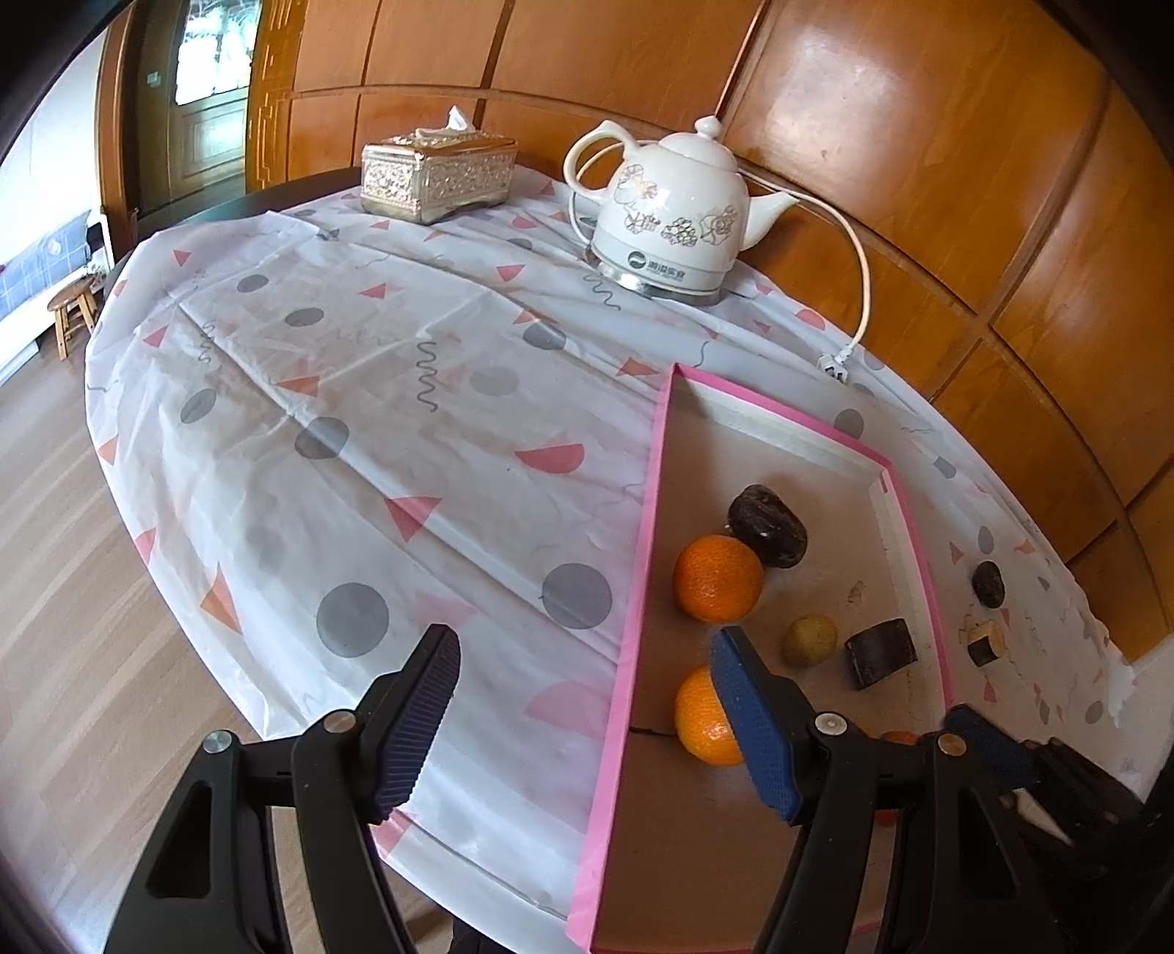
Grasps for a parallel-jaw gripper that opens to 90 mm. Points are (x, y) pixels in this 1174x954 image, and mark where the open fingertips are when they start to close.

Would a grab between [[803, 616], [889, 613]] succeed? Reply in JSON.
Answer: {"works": false, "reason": "slips"}

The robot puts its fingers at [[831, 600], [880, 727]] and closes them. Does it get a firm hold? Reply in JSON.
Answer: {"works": true}

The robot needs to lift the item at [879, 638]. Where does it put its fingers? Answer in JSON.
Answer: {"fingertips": [[849, 612], [885, 710]]}

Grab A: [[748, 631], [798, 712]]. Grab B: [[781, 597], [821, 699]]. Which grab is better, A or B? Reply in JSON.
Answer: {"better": "B", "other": "misses"}

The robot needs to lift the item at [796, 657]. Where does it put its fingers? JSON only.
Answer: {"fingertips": [[777, 608], [821, 687]]}

